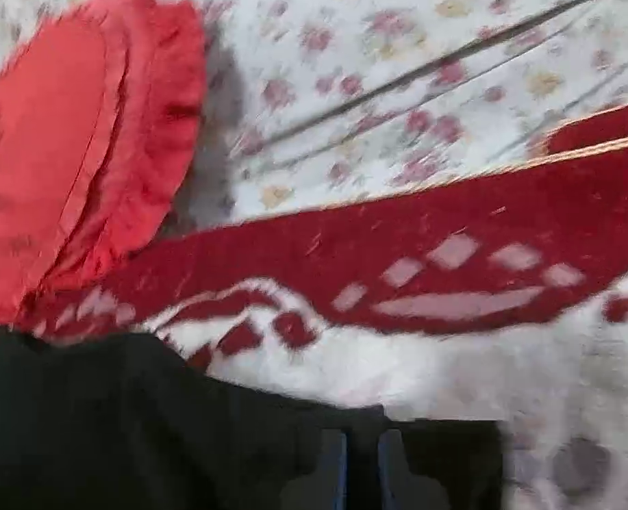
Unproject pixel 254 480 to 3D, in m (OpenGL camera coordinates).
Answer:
(-0.022, -0.075, -0.127)

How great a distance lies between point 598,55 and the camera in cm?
28.1

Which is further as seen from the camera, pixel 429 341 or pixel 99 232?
pixel 99 232

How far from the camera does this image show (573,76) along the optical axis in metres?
0.29

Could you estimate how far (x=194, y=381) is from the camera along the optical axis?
16.1 centimetres

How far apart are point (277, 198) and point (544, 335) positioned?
283mm

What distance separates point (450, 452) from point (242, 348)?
0.11m

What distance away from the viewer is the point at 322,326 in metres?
0.20

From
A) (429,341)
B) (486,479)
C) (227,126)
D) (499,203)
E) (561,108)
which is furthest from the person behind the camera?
(227,126)

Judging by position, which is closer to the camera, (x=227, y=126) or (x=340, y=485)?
(x=340, y=485)

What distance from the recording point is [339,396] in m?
0.17

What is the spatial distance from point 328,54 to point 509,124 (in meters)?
0.17

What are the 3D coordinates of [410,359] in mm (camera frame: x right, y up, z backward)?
(40, -42, -166)

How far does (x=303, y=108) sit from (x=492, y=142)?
0.16 metres

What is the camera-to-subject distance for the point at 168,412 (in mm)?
154

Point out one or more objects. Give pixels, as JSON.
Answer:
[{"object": "pants", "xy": [74, 452]}]

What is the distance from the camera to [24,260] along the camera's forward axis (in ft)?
1.09

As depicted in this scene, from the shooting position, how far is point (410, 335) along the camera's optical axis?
0.18 meters
